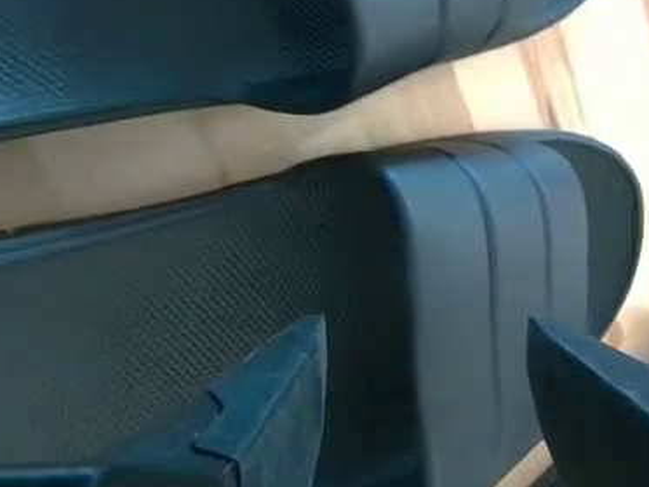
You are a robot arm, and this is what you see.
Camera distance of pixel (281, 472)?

73 millimeters

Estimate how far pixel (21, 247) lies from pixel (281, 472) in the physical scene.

108 millimeters

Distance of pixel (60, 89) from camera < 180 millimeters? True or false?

True

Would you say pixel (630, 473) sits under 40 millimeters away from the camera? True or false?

False

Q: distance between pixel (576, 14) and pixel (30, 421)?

240 millimeters

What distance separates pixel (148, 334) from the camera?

165 millimeters

